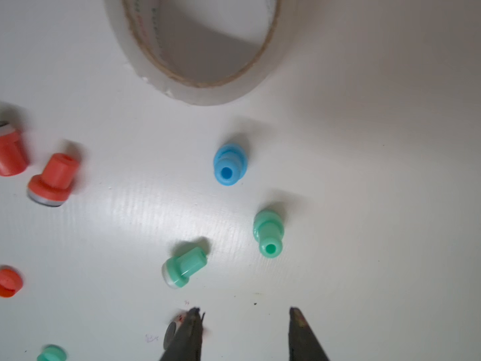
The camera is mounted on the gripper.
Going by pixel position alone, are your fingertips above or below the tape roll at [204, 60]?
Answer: below
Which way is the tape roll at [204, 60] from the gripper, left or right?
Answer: left
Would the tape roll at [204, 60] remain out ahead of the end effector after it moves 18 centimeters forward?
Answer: no
